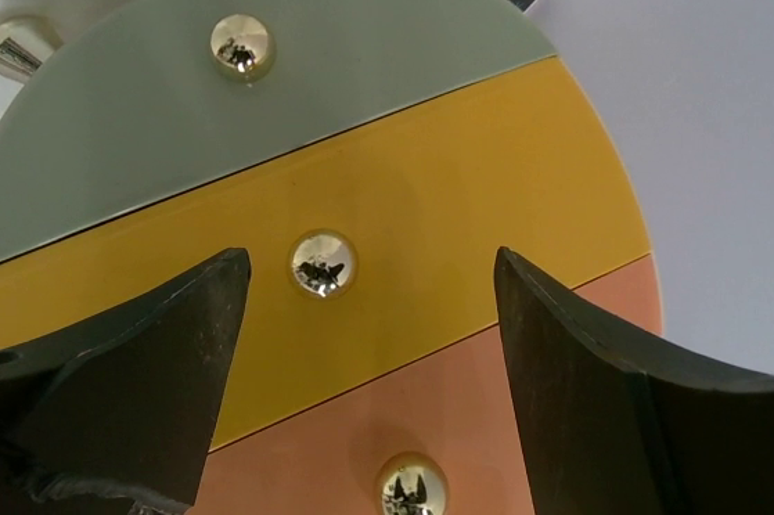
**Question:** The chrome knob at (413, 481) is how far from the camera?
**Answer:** 15.5 cm

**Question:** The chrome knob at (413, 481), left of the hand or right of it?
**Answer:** right

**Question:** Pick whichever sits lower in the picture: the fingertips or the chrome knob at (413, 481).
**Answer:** the chrome knob at (413, 481)

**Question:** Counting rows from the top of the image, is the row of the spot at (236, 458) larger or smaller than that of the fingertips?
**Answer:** larger

